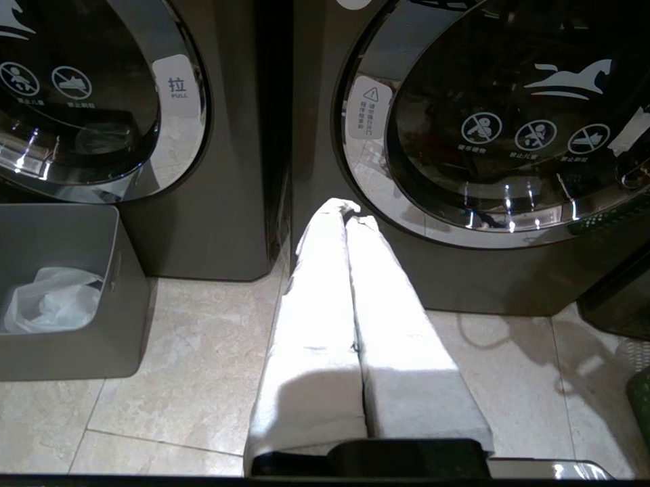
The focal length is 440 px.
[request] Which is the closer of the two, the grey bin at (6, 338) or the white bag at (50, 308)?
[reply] The grey bin.
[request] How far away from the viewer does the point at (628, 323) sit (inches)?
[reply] 41.4 in.
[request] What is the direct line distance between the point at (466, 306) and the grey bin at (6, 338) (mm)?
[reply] 931 mm.
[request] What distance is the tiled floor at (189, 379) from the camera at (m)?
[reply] 0.964 m.
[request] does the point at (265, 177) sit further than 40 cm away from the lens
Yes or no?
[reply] Yes.
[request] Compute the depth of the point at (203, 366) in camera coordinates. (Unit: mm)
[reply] 982 mm.
